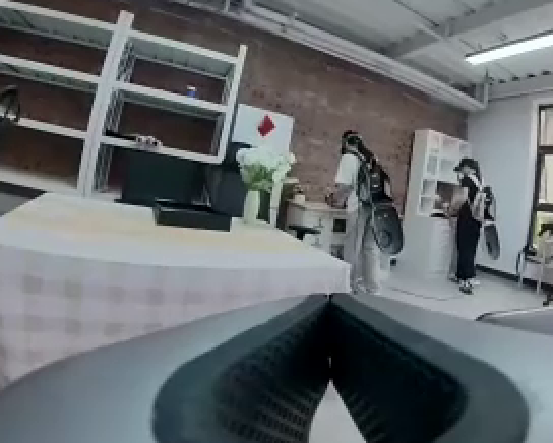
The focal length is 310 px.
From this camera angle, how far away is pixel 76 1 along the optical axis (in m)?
2.253

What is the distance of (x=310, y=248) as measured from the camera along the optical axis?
35.97 inches

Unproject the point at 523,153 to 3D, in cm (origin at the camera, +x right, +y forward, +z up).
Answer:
(346.8, 342.0, 81.1)

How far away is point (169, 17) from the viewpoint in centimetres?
258.4

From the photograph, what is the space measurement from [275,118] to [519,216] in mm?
3645

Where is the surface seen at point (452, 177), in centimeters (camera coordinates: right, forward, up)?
(245.1, 383.6, 53.4)

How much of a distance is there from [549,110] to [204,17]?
4.737 meters

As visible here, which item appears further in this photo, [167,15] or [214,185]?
[167,15]

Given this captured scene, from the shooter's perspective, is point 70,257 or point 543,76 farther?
point 543,76

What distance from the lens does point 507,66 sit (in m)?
2.991

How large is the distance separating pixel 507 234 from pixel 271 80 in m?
3.850

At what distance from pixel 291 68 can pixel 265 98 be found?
48.3 centimetres

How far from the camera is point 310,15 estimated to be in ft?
9.715

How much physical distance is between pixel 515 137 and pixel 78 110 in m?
5.374

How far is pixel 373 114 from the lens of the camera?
355.1 cm

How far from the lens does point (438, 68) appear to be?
3.578m

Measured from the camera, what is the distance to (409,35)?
294.5 centimetres

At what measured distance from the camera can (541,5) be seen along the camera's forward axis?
1.503 m

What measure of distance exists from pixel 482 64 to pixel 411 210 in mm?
2246

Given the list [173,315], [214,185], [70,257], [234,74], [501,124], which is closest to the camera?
[70,257]

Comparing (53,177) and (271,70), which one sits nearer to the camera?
(53,177)

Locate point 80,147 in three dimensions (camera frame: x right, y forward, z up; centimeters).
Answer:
(-180.9, 257.7, 59.4)

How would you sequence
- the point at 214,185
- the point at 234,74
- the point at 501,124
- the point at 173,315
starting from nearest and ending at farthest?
the point at 173,315, the point at 214,185, the point at 234,74, the point at 501,124
